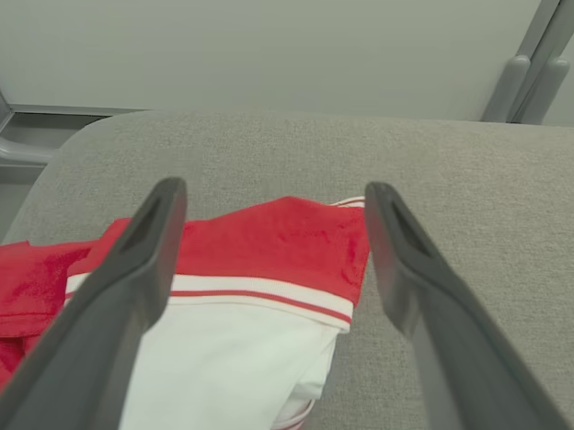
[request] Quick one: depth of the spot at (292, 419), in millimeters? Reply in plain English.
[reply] The range from the camera to the spot at (292, 419) is 232 millimeters.
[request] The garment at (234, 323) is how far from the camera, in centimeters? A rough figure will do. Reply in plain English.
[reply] The garment at (234, 323) has a depth from the camera of 24 centimeters.
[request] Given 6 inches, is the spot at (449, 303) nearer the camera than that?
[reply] Yes
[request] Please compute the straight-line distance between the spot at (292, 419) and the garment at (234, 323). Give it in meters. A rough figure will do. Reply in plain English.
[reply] The distance from the spot at (292, 419) to the garment at (234, 323) is 0.05 meters.
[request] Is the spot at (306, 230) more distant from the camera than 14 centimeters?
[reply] Yes
